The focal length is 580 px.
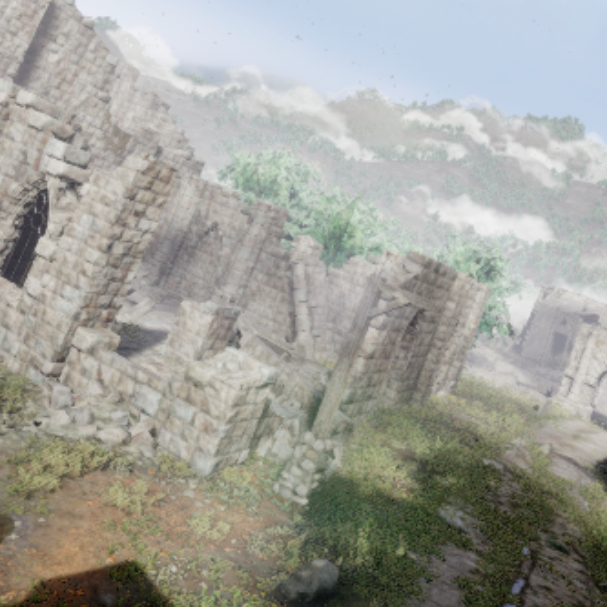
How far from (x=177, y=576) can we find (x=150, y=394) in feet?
15.5

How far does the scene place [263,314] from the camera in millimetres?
29060

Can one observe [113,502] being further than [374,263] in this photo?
No

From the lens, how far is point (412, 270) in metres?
19.8

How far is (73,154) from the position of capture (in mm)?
15763

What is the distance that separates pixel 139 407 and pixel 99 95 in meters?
22.2

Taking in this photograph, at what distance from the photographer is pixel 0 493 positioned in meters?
9.89

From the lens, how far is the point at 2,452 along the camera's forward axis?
11043mm

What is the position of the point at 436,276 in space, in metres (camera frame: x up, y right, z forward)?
(1.10, 5.15, 21.99)

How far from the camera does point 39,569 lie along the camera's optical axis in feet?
28.1

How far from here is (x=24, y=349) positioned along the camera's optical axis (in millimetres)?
14922

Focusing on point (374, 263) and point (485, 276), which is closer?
point (374, 263)

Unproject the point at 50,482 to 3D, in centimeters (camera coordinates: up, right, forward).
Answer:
(-269, -392, 1058)

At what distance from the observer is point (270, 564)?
10.3m

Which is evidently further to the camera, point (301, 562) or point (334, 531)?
point (334, 531)

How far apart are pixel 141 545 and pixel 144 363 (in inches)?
353

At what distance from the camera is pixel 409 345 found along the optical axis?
2242cm

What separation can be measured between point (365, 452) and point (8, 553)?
30.8 ft

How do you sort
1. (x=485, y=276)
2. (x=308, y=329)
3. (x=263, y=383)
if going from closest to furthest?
(x=263, y=383)
(x=308, y=329)
(x=485, y=276)

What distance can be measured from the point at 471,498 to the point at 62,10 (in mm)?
26634

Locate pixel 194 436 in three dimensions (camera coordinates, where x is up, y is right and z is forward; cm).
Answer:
(-249, -205, 1259)

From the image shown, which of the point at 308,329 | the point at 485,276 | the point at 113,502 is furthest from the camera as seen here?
the point at 485,276

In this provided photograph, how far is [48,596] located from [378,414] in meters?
14.6
